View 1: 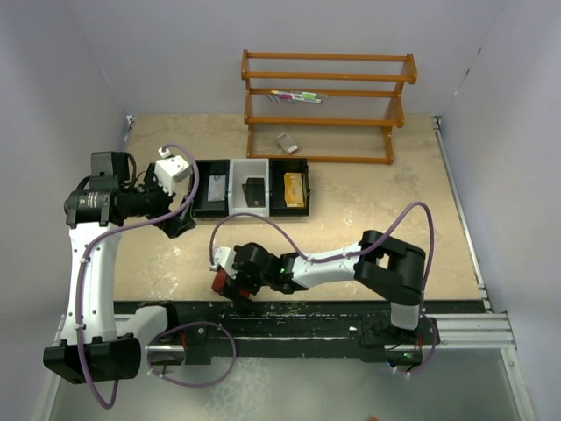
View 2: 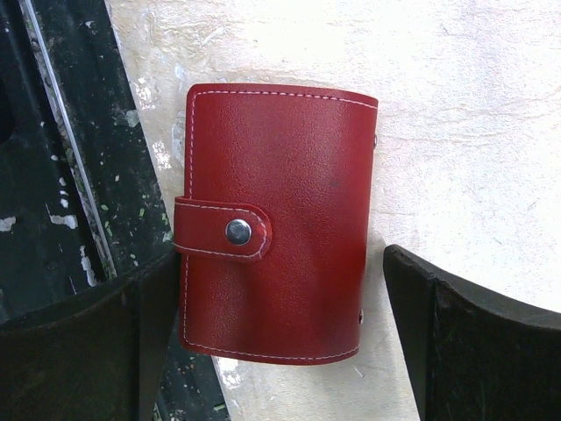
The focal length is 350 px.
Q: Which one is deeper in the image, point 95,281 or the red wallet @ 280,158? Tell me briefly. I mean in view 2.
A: Point 95,281 is more distant.
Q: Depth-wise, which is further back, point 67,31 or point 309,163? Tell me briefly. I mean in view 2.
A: Point 67,31, I'd say.
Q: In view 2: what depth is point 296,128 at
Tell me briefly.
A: Somewhere near 11.7 cm.
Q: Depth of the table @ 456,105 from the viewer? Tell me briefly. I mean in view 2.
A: Roughly 14.6 cm.
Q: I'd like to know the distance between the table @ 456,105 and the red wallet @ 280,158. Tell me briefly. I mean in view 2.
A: Just about 8.5 cm.
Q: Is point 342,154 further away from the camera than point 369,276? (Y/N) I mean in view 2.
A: N
